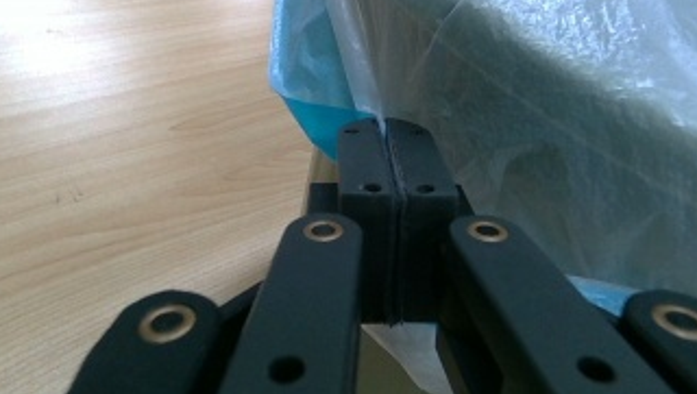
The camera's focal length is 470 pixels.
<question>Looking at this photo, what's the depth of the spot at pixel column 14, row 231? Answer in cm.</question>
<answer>Its depth is about 23.8cm.</answer>
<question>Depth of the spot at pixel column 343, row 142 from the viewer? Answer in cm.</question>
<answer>10.7cm or so.</answer>
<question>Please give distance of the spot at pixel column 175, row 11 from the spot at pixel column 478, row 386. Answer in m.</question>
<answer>Somewhere around 0.426m.</answer>
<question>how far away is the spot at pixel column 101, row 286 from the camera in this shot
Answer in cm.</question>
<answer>Looks like 23.3cm.</answer>
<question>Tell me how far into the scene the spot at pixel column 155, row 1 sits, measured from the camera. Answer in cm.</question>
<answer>It's roughly 41.4cm from the lens.</answer>
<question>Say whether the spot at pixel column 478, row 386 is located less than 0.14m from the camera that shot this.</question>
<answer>yes</answer>
